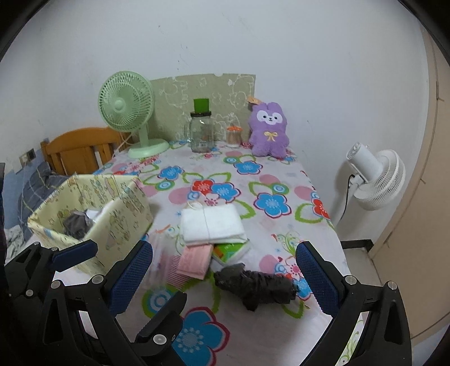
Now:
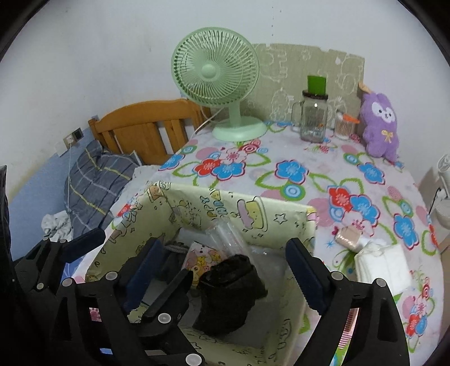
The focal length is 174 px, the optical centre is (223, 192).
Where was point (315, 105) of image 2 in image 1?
[201, 121]
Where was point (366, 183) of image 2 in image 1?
[236, 174]
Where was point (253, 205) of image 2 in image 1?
[111, 179]
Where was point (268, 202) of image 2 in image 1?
[116, 176]
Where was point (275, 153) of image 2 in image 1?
[164, 163]
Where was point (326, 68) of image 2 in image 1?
[220, 90]
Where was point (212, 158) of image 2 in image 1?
[120, 170]
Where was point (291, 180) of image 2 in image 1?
[167, 178]
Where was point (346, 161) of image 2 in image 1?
[224, 162]
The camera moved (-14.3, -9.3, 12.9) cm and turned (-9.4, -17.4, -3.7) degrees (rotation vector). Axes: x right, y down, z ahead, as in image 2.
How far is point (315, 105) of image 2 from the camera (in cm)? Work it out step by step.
Match in image 1: (201, 121)
Lens distortion: too large to triangulate
Depth by eye ≈ 35.9 cm
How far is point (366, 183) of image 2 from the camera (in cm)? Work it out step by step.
Match in image 1: (236, 174)
Lens distortion: too large to triangulate
Depth by eye ≈ 28.7 cm
